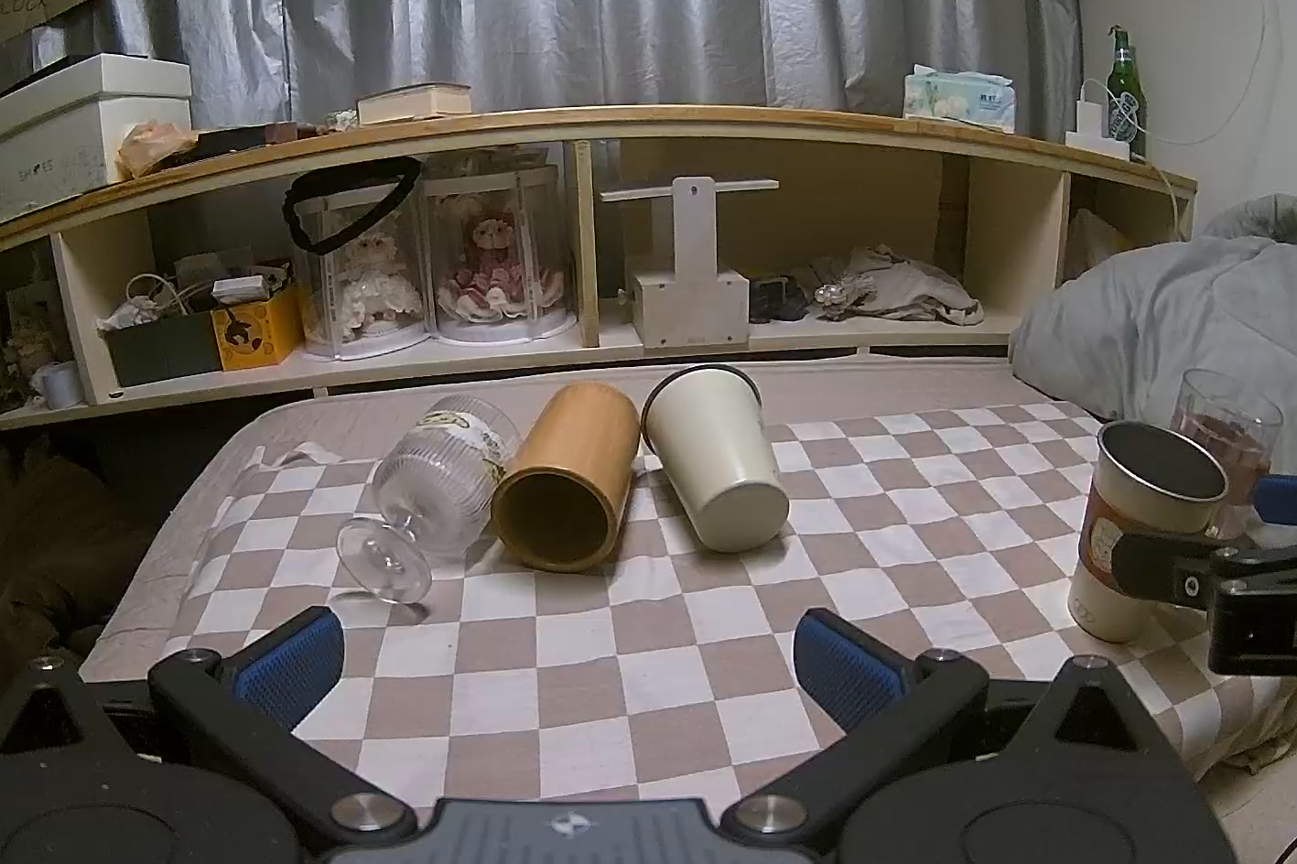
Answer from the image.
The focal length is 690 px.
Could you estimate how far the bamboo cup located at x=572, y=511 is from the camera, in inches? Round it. ~16 inches
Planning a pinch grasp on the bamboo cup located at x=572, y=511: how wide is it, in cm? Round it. ~7 centimetres
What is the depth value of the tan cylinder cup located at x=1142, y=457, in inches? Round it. ~11 inches
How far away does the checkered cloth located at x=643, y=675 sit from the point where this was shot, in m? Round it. ~0.31 metres
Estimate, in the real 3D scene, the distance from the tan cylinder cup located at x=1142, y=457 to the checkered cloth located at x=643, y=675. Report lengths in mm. ~307 millimetres
